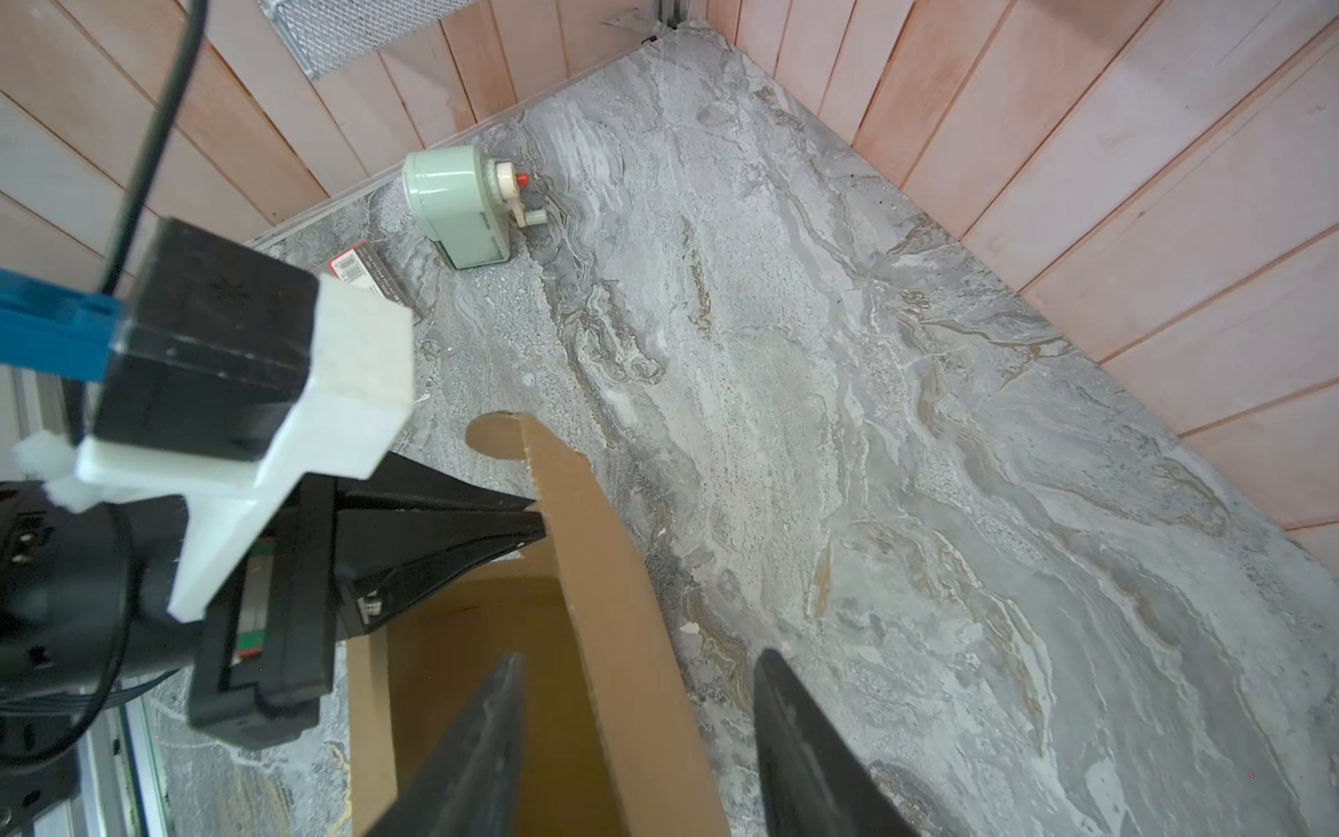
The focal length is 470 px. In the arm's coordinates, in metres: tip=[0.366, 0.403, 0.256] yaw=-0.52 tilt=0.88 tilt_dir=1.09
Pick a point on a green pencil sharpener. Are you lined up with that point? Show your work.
Green pencil sharpener: at (462, 187)
Where the gripper would land if lowered vertically: (651, 643)
Gap right in the picture: about -0.137 m
Gap up in the picture: about 0.300 m
Picture right, in the arm's axes = (cos(yaw), sin(yaw)) = (cos(-0.52), sin(-0.52)) = (0.868, -0.497)
Picture up, in the arm's axes = (-sin(yaw), cos(yaw)) = (0.497, 0.868)
Move = gap right * picture right + gap up * picture up = -0.137 * (0.868, -0.497) + 0.300 * (0.497, 0.868) = (0.030, 0.328) m
Goal = tip + move = (0.366, 0.403) + (0.030, 0.328) = (0.396, 0.731) m
Length of the move = sqrt(0.030^2 + 0.328^2) = 0.329 m
Lined up (within 0.02 m)? 0.329 >= 0.02, so no
